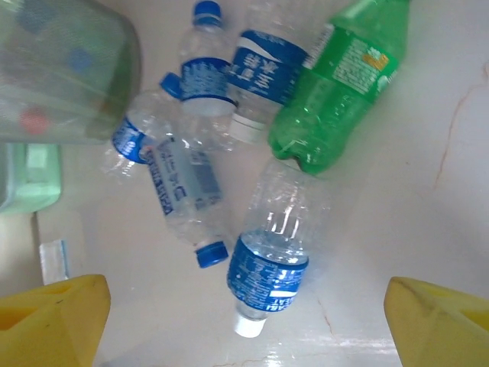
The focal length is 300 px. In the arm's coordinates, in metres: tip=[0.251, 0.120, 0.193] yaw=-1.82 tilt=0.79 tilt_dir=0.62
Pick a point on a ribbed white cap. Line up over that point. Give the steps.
Ribbed white cap: pixel (248, 328)
Going straight down, the gripper lands at: (385, 228)
Gap right in the image ≈ -0.104 m
Gap up in the image ≈ -0.095 m
Image right, in the arm's axes = (cos(yaw), sin(yaw)) = (cos(-1.82), sin(-1.82)) = (-0.247, -0.969)
Image up, in the arm's axes = (-sin(yaw), cos(yaw)) = (0.969, -0.247)
Move = gap right × image right + gap up × image up = -0.104 × (-0.247, -0.969) + (-0.095) × (0.969, -0.247) = (-0.066, 0.124) m
Target = tip + move = (0.251, 0.120) + (-0.066, 0.124) = (0.185, 0.244) m
Distance to move = √((-0.066)² + 0.124²) = 0.140 m
Lined up before the move (within 0.02 m)? 0.140 ≥ 0.02, so no
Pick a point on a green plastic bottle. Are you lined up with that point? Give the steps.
Green plastic bottle: pixel (354, 61)
Going straight down, the gripper lands at: (385, 228)
Gap right in the image ≈ -0.005 m
Gap up in the image ≈ 0.114 m
Image right, in the arm's axes = (cos(yaw), sin(yaw)) = (cos(-1.82), sin(-1.82)) = (-0.247, -0.969)
Image up, in the arm's axes = (-sin(yaw), cos(yaw)) = (0.969, -0.247)
Move = gap right × image right + gap up × image up = -0.005 × (-0.247, -0.969) + 0.114 × (0.969, -0.247) = (0.112, -0.023) m
Target = tip + move = (0.251, 0.120) + (0.112, -0.023) = (0.363, 0.097) m
Distance to move = √(0.112² + (-0.023)²) = 0.114 m
Lined up (within 0.02 m)? 0.114 ≥ 0.02, so no
